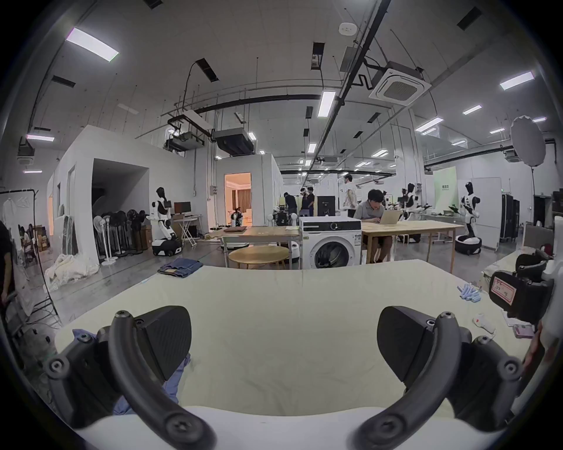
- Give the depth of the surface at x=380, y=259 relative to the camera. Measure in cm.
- 217.2cm
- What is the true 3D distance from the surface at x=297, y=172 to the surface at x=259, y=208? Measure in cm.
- 320.3cm
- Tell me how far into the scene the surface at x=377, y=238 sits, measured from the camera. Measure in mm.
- 2072mm
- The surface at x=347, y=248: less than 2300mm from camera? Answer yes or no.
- Yes
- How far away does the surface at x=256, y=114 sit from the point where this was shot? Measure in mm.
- 6283mm
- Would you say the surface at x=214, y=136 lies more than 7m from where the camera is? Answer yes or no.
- No
